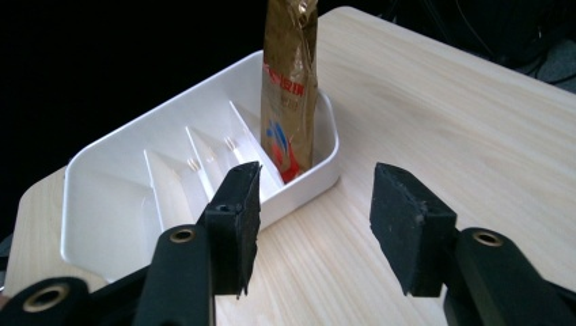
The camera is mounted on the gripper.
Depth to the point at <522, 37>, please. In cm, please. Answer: Approximately 103.1cm.
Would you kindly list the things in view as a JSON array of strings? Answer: ["white tray with dividers", "gold-brown packet", "light wooden table", "black gripper fingers", "dark cables"]
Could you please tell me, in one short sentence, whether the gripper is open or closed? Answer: The gripper is open.
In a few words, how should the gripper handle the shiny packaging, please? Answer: Grip gently and lift straight up.
